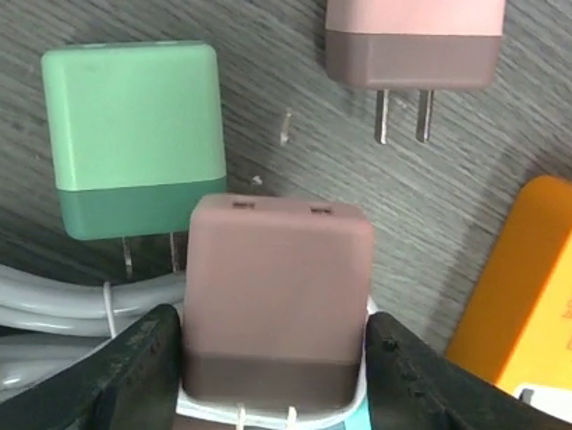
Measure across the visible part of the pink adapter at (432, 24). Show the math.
Actual size ~ 4.2 cm
Edges: (327, 15), (501, 30)
Size in pixels = sqrt((501 - 327)**2 + (30 - 15)**2) = 175 px
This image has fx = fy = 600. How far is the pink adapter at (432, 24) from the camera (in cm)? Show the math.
Depth = focal length * actual size / size in pixels = 600 * 4.2 / 175 = 14.4 cm
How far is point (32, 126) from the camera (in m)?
0.160
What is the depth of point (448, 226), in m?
0.198
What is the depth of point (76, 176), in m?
0.141
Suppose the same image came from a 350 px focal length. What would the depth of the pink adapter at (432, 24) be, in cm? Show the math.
Depth = focal length * actual size / size in pixels = 350 * 4.2 / 175 = 8.4 cm
